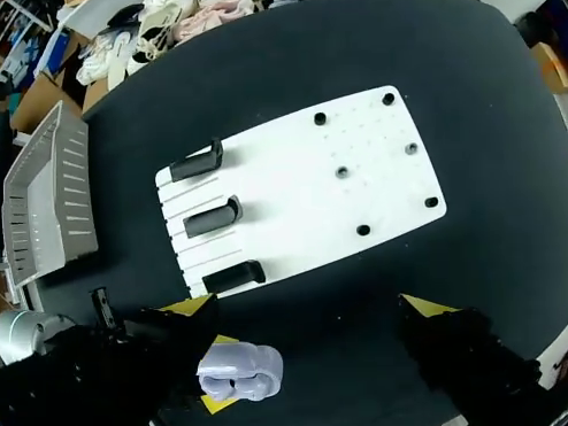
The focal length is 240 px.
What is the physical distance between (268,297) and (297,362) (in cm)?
8.9

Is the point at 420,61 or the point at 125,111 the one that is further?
the point at 125,111

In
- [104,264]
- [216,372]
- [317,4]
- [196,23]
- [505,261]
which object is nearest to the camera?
[216,372]

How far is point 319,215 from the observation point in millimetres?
237

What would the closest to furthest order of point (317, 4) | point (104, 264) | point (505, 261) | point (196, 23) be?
point (505, 261), point (317, 4), point (104, 264), point (196, 23)

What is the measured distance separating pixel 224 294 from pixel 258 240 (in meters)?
0.074

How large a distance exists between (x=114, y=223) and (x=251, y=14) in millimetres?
354

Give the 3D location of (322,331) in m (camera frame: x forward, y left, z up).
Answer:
(0.243, -0.040, -0.131)

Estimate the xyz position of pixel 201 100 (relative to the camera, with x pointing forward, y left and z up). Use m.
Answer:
(0.266, 0.105, 0.138)

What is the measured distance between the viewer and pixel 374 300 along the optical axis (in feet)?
0.774

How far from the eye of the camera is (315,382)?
0.797 ft

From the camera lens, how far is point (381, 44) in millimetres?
238

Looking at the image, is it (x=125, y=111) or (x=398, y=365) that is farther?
(x=125, y=111)

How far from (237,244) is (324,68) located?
8.79 inches

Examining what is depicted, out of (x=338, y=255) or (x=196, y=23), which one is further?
(x=196, y=23)

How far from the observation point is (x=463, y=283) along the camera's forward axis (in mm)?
221

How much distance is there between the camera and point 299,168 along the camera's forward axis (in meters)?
0.240

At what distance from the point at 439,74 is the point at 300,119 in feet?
0.653

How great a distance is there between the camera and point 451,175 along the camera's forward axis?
22.5 cm

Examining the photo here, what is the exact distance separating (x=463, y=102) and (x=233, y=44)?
1.026ft

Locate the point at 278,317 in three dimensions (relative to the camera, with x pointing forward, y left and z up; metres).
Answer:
(0.249, 0.007, -0.115)

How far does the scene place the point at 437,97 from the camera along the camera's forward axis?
228mm

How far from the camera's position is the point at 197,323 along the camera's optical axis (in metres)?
0.084
